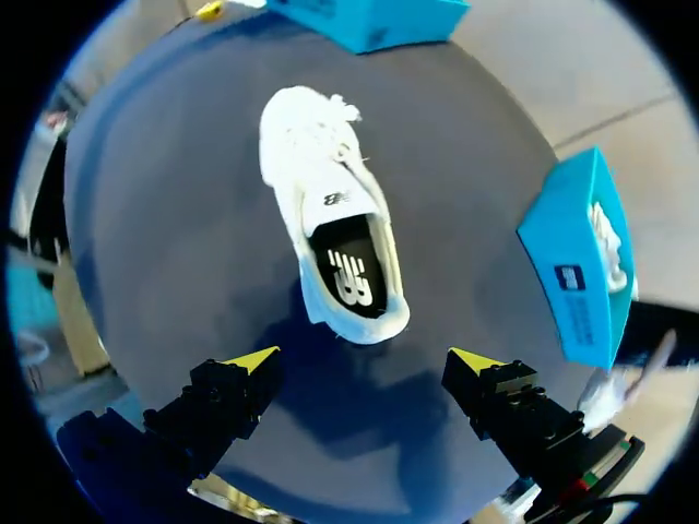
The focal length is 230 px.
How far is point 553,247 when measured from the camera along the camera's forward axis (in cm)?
26.6

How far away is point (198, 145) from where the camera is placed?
0.217 m

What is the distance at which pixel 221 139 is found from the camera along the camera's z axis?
0.225 meters

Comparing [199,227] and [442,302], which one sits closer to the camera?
[199,227]

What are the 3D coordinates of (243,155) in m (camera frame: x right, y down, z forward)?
(-0.152, -0.141, 0.233)

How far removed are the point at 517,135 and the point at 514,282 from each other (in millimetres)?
309

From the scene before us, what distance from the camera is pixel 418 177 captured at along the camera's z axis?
28.1cm

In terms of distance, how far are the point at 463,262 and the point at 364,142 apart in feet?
0.679

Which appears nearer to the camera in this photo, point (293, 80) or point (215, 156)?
point (215, 156)

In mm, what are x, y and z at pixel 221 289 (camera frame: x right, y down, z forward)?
(-163, 24, 224)

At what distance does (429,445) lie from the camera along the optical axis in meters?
0.274

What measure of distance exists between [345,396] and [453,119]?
1.453 ft

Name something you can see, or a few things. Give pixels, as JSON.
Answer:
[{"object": "teal box", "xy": [578, 263]}, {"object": "shoe", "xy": [317, 186]}]

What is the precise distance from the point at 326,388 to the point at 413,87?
0.464 m

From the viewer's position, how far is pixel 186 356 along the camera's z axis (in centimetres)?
20.7

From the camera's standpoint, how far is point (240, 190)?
23.2 cm

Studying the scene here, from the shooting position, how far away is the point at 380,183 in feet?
0.880

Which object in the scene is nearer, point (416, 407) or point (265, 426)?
point (265, 426)
